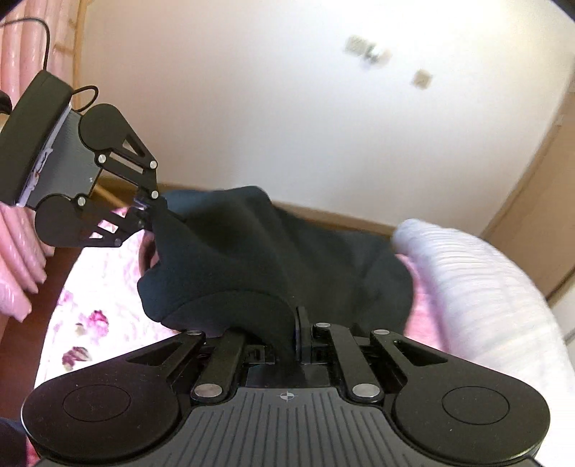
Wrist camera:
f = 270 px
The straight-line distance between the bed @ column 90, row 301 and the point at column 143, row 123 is 109.1 centimeters.
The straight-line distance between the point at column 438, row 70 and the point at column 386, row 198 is 78.5 centimeters.
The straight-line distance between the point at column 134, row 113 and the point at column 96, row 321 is 113.7 centimeters.
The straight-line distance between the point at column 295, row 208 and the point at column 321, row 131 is 47.1 centimeters.
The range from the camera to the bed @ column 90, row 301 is 31.0 centimeters.
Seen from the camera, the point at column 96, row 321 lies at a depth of 29.9 centimeters.
